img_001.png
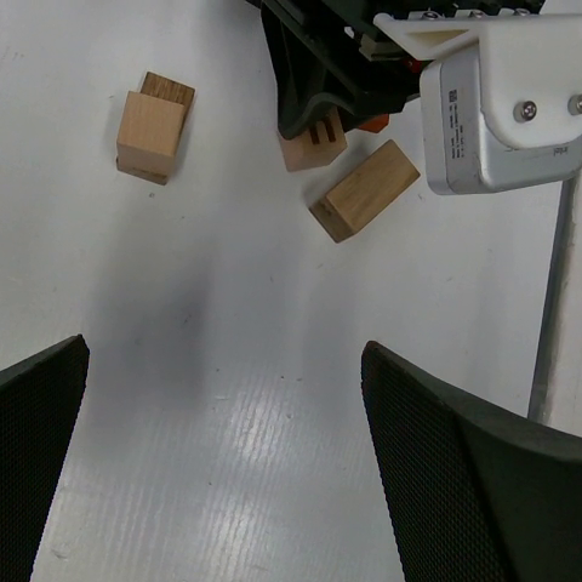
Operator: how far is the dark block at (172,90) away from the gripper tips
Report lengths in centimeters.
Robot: 19.1 centimeters
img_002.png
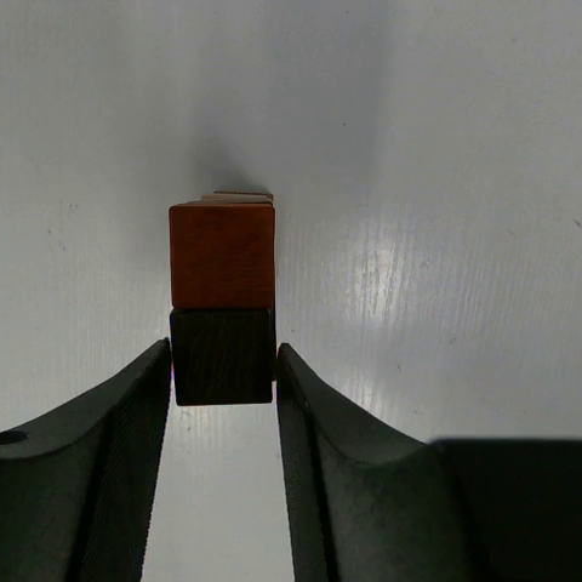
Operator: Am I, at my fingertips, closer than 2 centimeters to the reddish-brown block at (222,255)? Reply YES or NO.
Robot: NO
